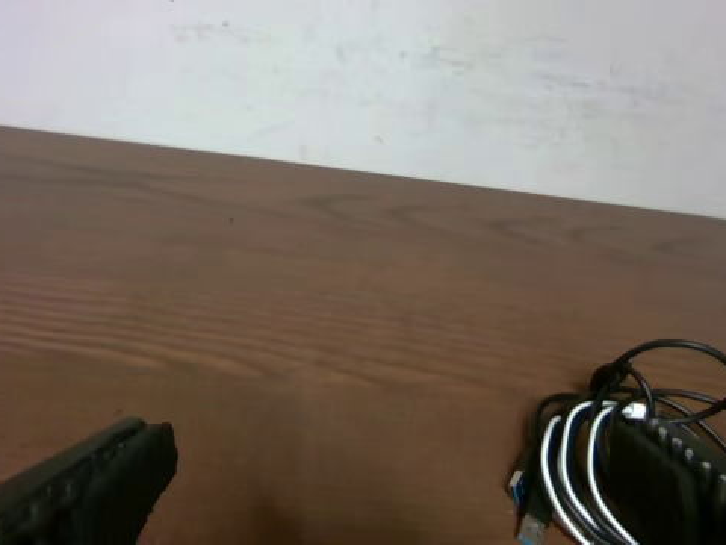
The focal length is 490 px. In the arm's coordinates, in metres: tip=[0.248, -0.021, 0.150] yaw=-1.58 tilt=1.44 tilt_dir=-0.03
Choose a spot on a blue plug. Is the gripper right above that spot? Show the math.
Blue plug: at (518, 492)
Going straight down, the gripper lands: below the picture
Offset right in the picture ~ 0.094 m
Offset up in the picture ~ 0.099 m
Picture right, in the arm's axes = (cos(yaw), sin(yaw)) = (cos(-1.58), sin(-1.58)) = (-0.009, -1.000)
Picture up, in the arm's axes = (-sin(yaw), cos(yaw)) = (1.000, -0.009)
Move = offset right * picture right + offset up * picture up = 0.094 * (-0.009, -1.000) + 0.099 * (1.000, -0.009) = (0.098, -0.095) m
New position = tip + move = (0.248, -0.021) + (0.098, -0.095) = (0.346, -0.116) m
Length of the move = sqrt(0.098**2 + (-0.095)**2) = 0.136 m
Lined up (within 0.02 m)? 0.136 >= 0.02, so no
